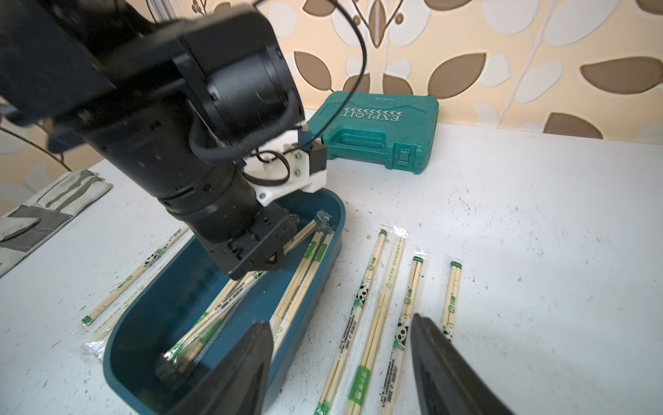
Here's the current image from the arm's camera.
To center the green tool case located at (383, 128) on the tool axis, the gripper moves 8 centimeters right and 1 centimeter up.
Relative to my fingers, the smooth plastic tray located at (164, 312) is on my left.
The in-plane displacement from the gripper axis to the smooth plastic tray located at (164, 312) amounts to 19 centimeters left and 13 centimeters down.
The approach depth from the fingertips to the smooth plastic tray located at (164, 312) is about 12 centimeters.
